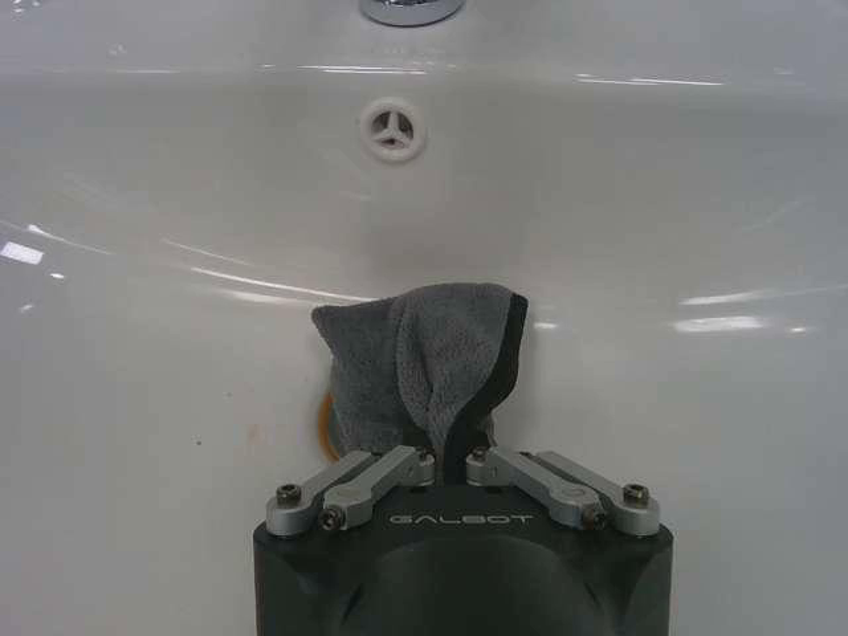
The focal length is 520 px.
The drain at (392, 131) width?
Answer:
27 millimeters
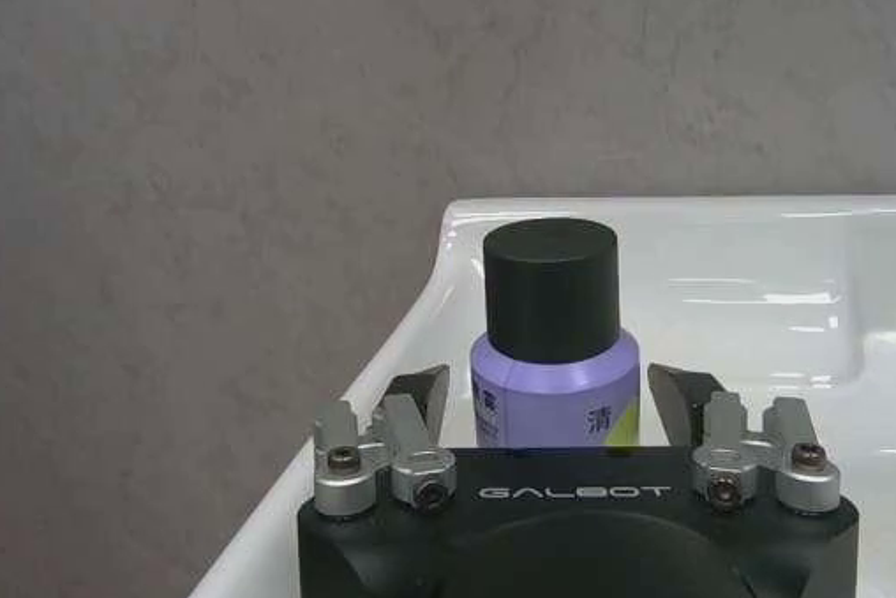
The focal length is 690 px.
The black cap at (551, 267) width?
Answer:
32 millimeters
